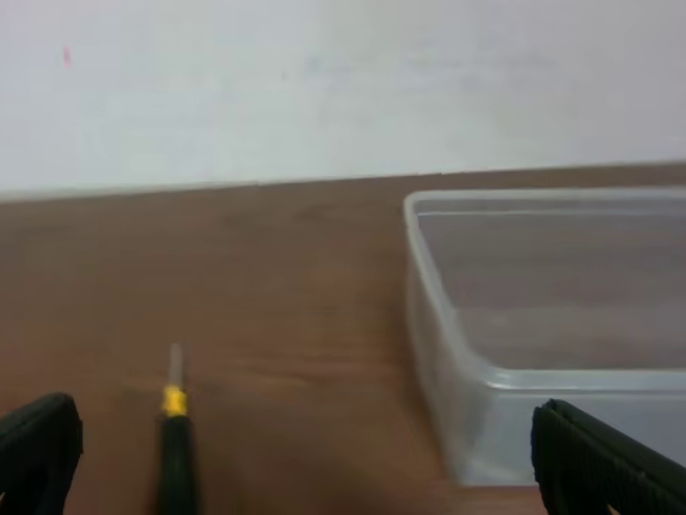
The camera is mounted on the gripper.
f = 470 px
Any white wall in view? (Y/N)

Y

